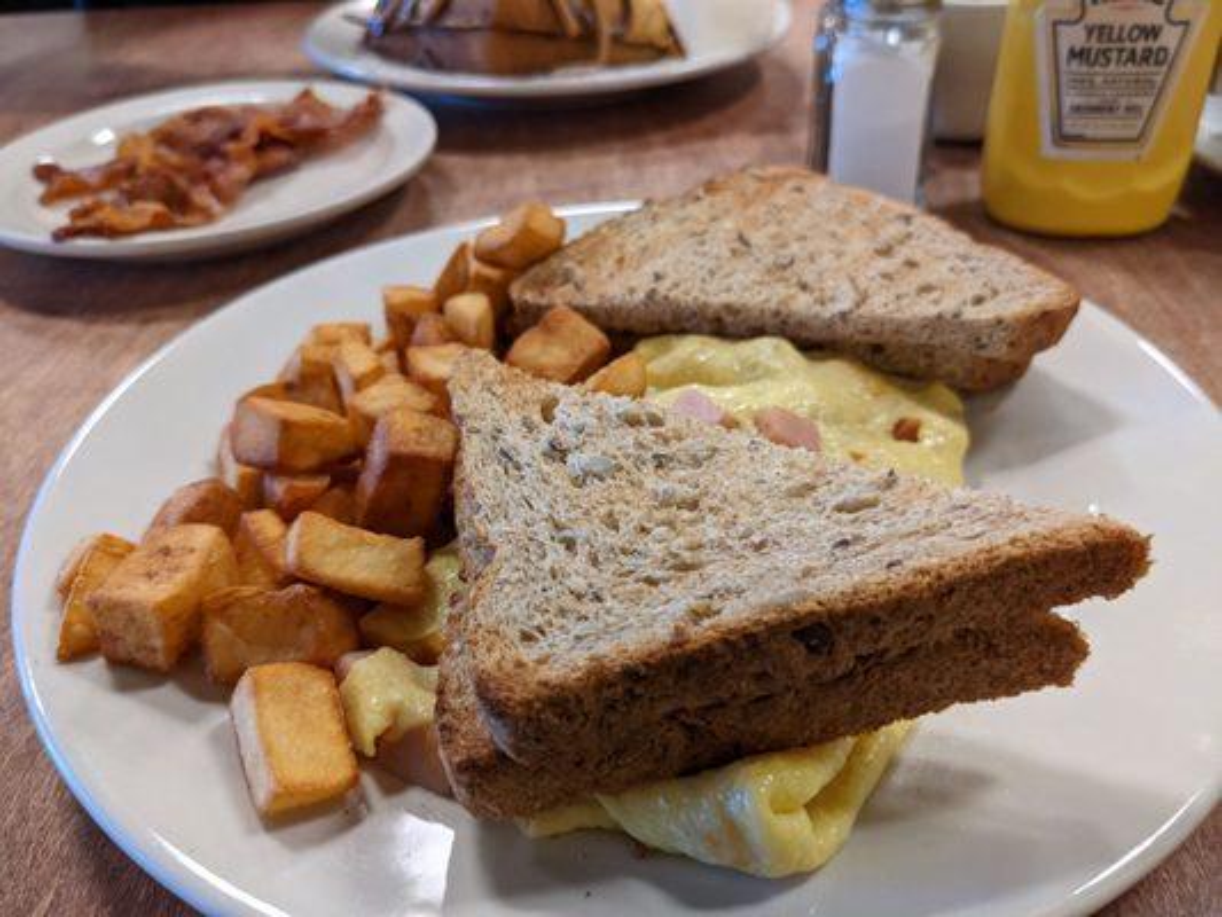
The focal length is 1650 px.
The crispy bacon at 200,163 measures 3.7 cm across.
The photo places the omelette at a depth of 28.6 cm.
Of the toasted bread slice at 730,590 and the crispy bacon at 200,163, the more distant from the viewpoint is the crispy bacon.
